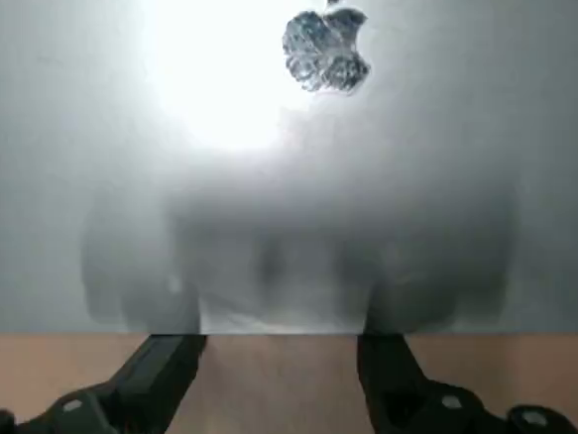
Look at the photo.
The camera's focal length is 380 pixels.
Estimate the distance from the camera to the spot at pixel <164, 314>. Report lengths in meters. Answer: 0.146
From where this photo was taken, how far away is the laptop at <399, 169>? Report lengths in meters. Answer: 0.124
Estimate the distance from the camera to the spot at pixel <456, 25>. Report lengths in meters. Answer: 0.111
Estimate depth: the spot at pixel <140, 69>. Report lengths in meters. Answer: 0.122
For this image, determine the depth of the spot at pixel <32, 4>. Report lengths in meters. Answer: 0.120
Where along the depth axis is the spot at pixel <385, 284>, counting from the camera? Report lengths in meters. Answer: 0.136
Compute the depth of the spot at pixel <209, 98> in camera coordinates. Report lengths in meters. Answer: 0.123
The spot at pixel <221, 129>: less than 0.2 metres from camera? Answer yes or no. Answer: Yes.
